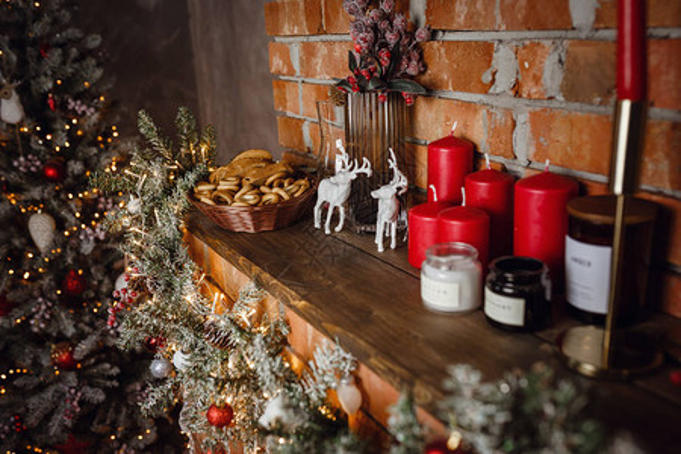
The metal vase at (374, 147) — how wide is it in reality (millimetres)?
Best guess: 75 millimetres.
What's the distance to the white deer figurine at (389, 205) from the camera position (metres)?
Maybe 0.95 metres.
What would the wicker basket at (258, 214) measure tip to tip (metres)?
Best guess, 0.15 metres.
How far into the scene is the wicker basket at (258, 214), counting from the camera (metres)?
Approximately 1.04 metres.
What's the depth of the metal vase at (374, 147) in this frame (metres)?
Its depth is about 1.00 metres.
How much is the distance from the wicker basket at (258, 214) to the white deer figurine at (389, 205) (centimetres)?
Looks like 19 centimetres.
